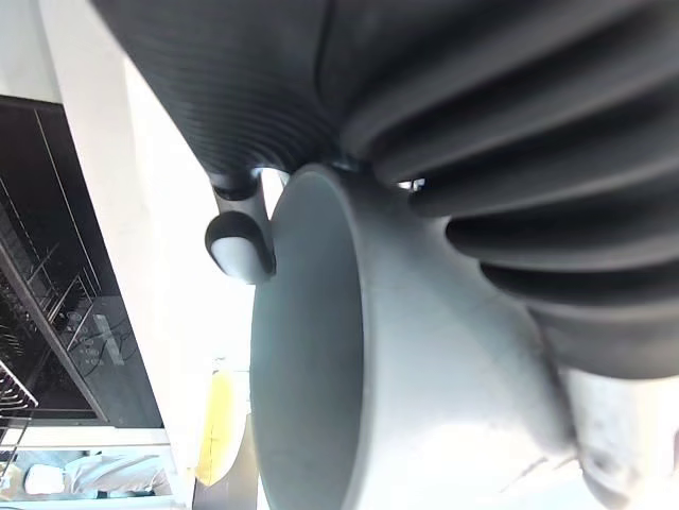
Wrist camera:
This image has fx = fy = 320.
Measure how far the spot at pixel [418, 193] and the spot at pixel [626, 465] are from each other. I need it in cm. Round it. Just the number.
7
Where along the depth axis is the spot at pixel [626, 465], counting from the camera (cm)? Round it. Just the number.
7
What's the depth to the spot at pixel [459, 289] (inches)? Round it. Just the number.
3
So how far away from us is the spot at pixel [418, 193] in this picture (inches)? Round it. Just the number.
3
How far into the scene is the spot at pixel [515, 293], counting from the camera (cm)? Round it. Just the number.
6
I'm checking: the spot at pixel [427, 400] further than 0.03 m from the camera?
Yes.
